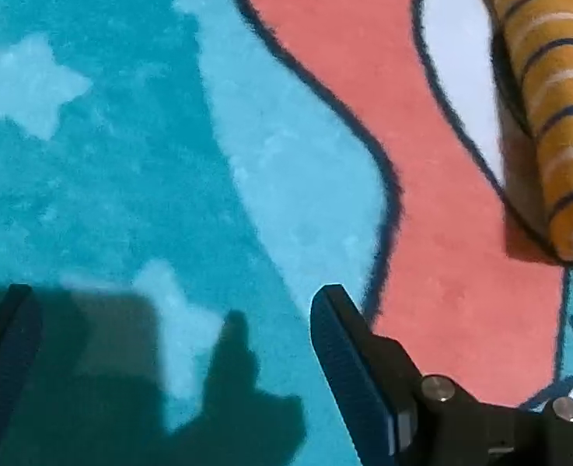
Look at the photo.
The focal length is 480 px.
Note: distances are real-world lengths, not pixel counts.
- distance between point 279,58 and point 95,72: 0.085 m.
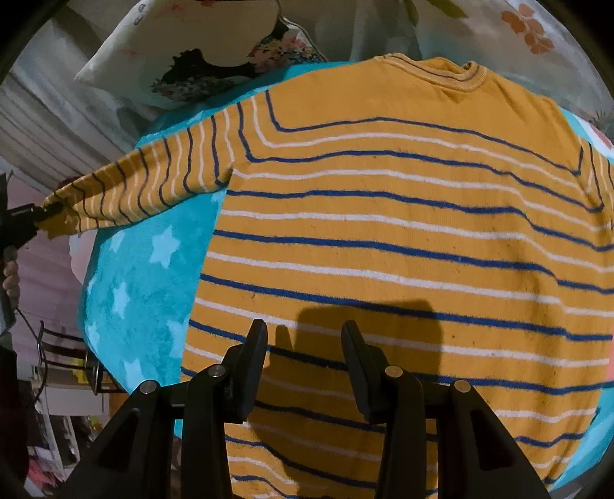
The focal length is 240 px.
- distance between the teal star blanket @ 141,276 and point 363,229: 0.250 m.
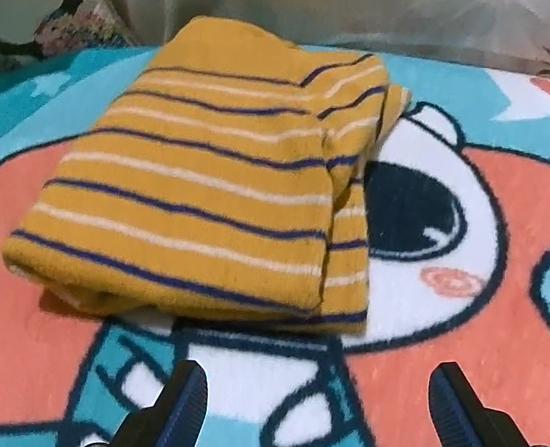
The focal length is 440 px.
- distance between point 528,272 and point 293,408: 0.167 m.
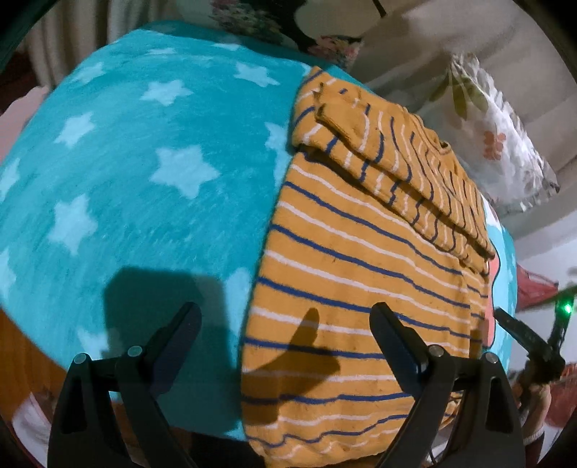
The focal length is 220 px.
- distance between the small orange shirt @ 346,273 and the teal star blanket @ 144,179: 0.173 m.
